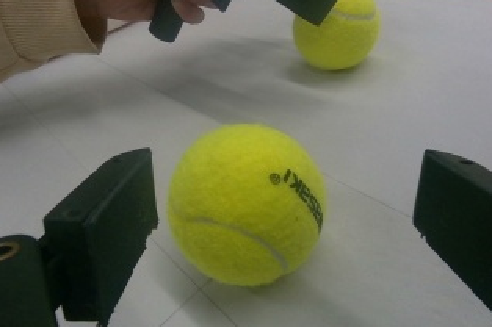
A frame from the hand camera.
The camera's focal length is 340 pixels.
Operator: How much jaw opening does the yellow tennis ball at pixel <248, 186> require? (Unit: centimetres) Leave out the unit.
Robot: 5.9
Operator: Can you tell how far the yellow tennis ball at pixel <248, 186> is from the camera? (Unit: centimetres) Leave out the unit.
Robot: 11.6
